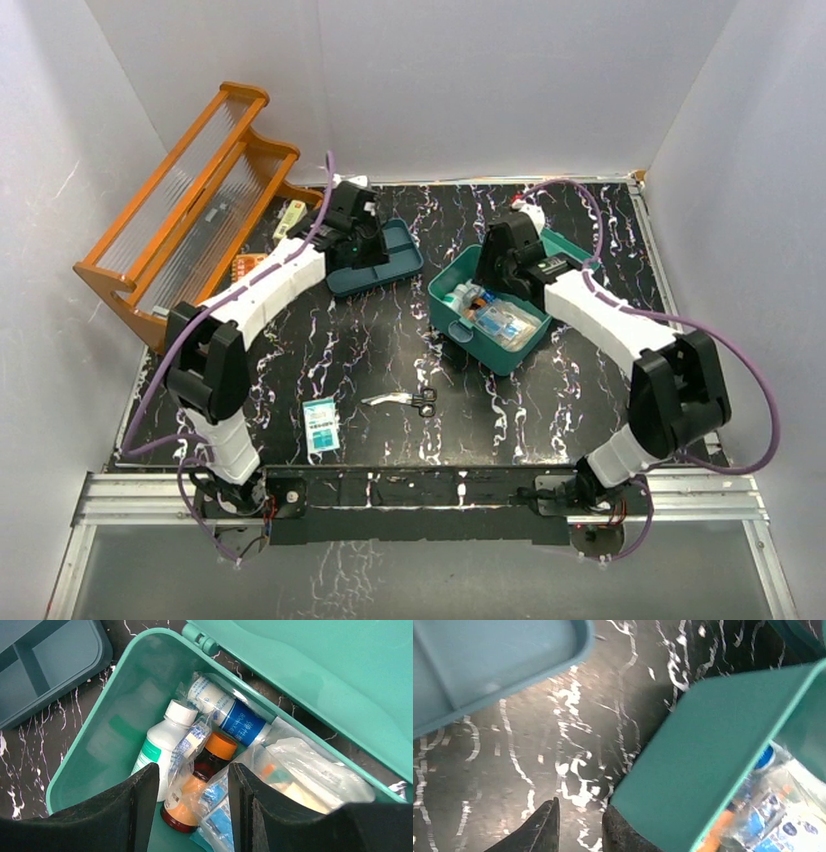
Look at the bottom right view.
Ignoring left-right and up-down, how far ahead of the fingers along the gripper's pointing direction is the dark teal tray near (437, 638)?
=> 13.7 cm
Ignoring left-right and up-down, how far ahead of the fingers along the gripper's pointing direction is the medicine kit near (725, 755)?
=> 5.5 cm
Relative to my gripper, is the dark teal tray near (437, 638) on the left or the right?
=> left
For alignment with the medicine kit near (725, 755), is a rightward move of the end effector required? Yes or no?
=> yes
